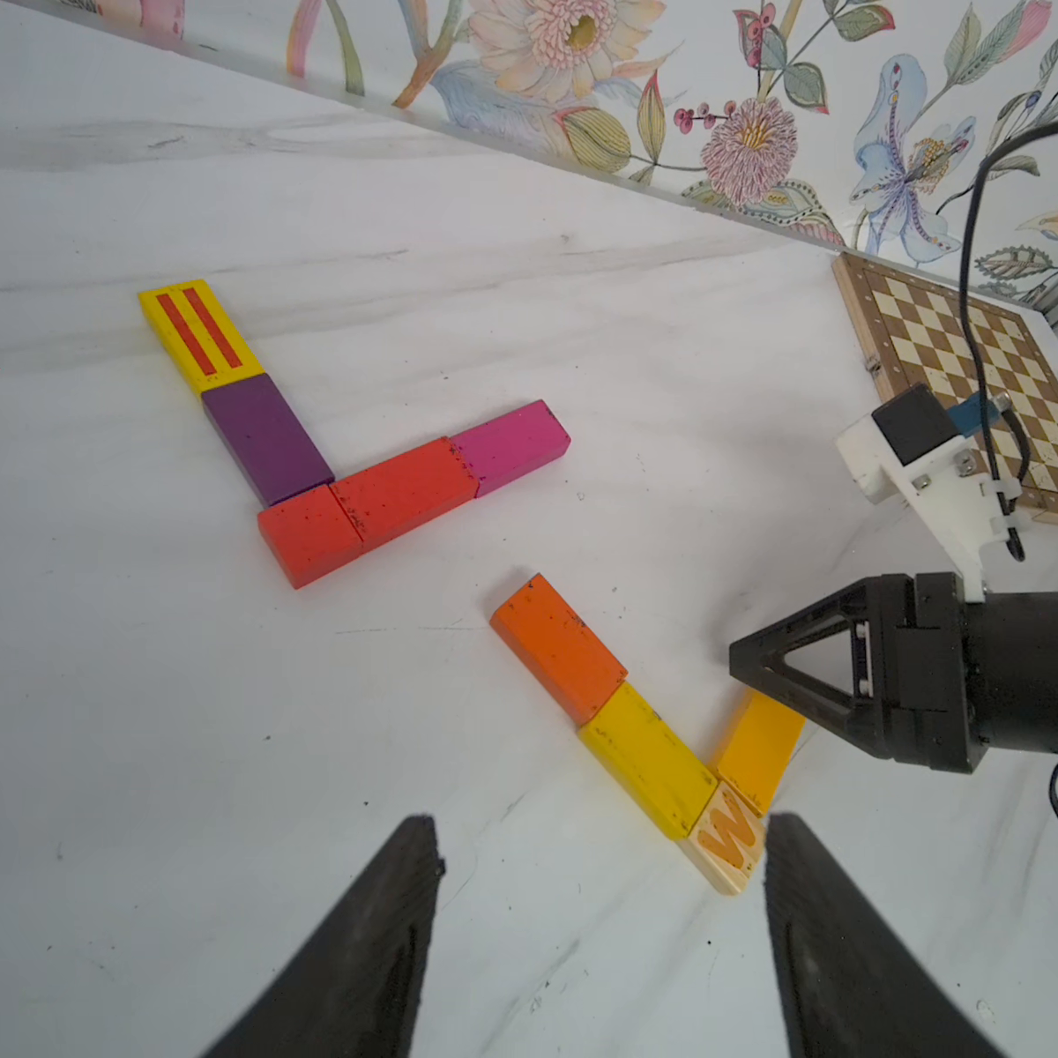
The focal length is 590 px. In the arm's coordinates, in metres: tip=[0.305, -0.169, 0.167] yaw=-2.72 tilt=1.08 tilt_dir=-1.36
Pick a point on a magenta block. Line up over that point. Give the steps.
Magenta block: at (514, 443)
Spot straight below the gripper: (448, 892)
Offset right in the image ≈ 0.004 m
Offset up in the image ≈ 0.183 m
Image right, in the arm's axes = (cos(yaw), sin(yaw)) = (cos(-2.72), sin(-2.72)) = (-0.912, -0.409)
Image up, in the arm's axes = (-sin(yaw), cos(yaw)) = (0.409, -0.912)
Move = offset right × image right + offset up × image up = 0.004 × (-0.912, -0.409) + 0.183 × (0.409, -0.912) = (0.071, -0.169) m
New position = tip + move = (0.305, -0.169) + (0.071, -0.169) = (0.376, -0.338) m
Length of the move = √(0.071² + (-0.169)²) = 0.183 m
Lined up to begin with (within 0.02 m)? 0.183 ≥ 0.02, so no
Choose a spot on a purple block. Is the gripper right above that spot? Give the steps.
Purple block: at (267, 438)
Spot straight below the gripper: (448, 892)
Offset right in the image ≈ -0.102 m
Offset up in the image ≈ 0.155 m
Image right, in the arm's axes = (cos(yaw), sin(yaw)) = (cos(-2.72), sin(-2.72)) = (-0.912, -0.409)
Image up, in the arm's axes = (-sin(yaw), cos(yaw)) = (0.409, -0.912)
Move = offset right × image right + offset up × image up = -0.102 × (-0.912, -0.409) + 0.155 × (0.409, -0.912) = (0.156, -0.100) m
New position = tip + move = (0.305, -0.169) + (0.156, -0.100) = (0.461, -0.269) m
Length of the move = √(0.156² + (-0.100)²) = 0.185 m
Lined up (within 0.02 m)? 0.185 ≥ 0.02, so no
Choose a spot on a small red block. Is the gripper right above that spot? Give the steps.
Small red block: at (308, 531)
Spot straight below the gripper: (448, 892)
Offset right in the image ≈ -0.076 m
Offset up in the image ≈ 0.117 m
Image right, in the arm's axes = (cos(yaw), sin(yaw)) = (cos(-2.72), sin(-2.72)) = (-0.912, -0.409)
Image up, in the arm's axes = (-sin(yaw), cos(yaw)) = (0.409, -0.912)
Move = offset right × image right + offset up × image up = -0.076 × (-0.912, -0.409) + 0.117 × (0.409, -0.912) = (0.117, -0.076) m
New position = tip + move = (0.305, -0.169) + (0.117, -0.076) = (0.422, -0.245) m
Length of the move = √(0.117² + (-0.076)²) = 0.140 m
Lined up (within 0.02 m)? 0.140 ≥ 0.02, so no
